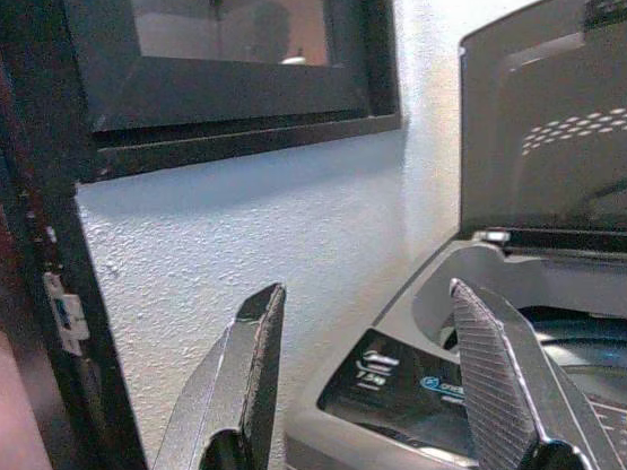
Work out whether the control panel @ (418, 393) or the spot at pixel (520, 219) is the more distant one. the spot at pixel (520, 219)
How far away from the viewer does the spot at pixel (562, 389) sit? about 7.3 cm
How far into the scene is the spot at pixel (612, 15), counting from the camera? about 47.0 cm
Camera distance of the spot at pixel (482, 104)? about 57.0 cm
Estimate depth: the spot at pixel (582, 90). about 50.7 cm
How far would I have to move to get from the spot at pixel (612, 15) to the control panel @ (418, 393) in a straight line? about 43.2 cm
